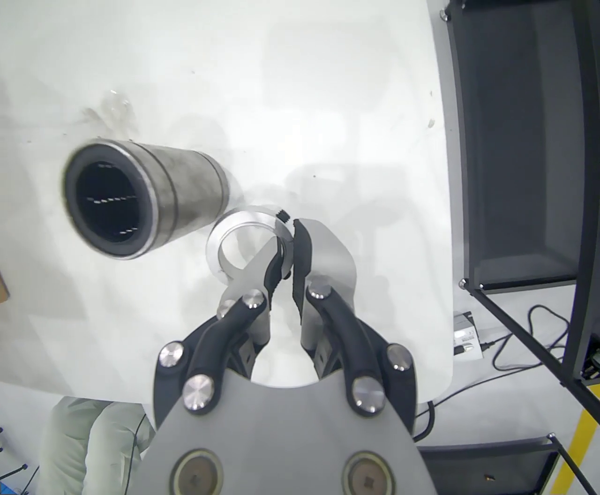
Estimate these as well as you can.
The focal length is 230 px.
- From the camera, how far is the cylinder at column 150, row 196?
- 86 millimeters
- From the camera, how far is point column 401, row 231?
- 137 millimeters
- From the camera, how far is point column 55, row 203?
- 181 millimeters
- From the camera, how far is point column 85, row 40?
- 138 millimeters
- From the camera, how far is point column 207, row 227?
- 161 millimeters
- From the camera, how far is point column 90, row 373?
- 240 millimeters
